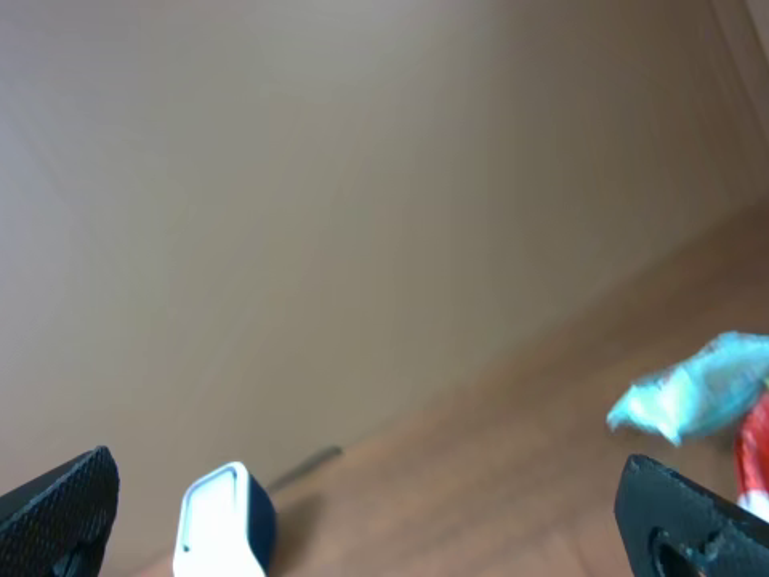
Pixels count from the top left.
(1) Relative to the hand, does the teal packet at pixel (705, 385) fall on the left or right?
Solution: right
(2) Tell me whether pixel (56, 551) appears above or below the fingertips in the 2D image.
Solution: below
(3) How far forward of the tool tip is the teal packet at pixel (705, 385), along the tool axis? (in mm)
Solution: approximately 238 mm
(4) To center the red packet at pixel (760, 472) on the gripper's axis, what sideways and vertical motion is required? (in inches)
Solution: 9.5 in to the right; 6.4 in down
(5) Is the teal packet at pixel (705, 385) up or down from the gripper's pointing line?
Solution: down
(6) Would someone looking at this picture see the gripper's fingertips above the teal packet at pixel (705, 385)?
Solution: no
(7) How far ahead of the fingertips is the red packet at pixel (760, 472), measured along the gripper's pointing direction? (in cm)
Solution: approximately 17.0 cm
